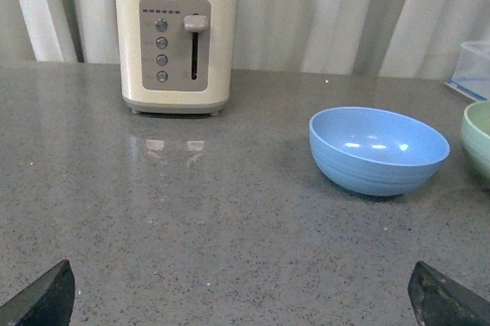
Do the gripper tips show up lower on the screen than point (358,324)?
No.
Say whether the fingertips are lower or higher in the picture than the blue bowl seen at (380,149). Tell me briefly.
In the picture, the fingertips appear lower than the blue bowl seen at (380,149).
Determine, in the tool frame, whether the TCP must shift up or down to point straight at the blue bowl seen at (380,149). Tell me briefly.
Shift down.
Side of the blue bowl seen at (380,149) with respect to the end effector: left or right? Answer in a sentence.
Horizontally, the blue bowl is offset from the gripper to the right.
